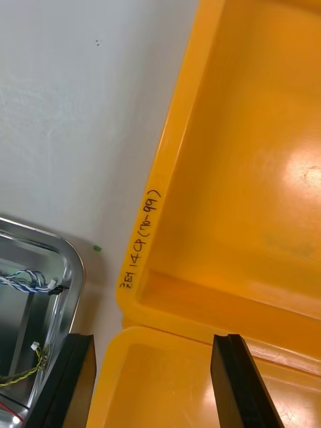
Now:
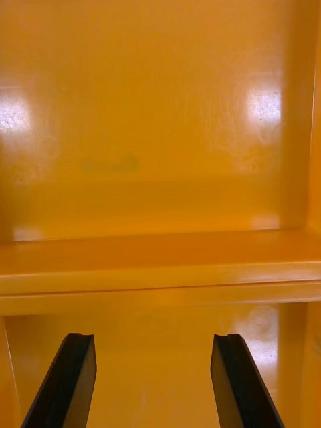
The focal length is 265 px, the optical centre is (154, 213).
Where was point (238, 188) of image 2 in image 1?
out of view
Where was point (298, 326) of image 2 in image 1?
out of view
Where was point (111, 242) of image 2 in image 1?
[266, 310]
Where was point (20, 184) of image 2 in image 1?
[205, 233]
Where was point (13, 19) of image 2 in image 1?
[264, 102]
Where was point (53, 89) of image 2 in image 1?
[271, 168]
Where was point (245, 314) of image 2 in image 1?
out of view
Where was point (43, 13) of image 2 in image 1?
[291, 107]
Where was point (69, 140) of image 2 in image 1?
[265, 213]
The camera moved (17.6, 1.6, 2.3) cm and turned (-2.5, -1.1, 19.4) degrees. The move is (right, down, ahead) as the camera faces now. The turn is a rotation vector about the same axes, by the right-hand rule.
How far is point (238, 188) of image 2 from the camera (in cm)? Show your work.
Match in image 1: out of view, so can't triangulate
Depth by eye: about 23.6 cm
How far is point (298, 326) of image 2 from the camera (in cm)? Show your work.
Match in image 1: out of view, so can't triangulate
Depth by eye: about 26.5 cm
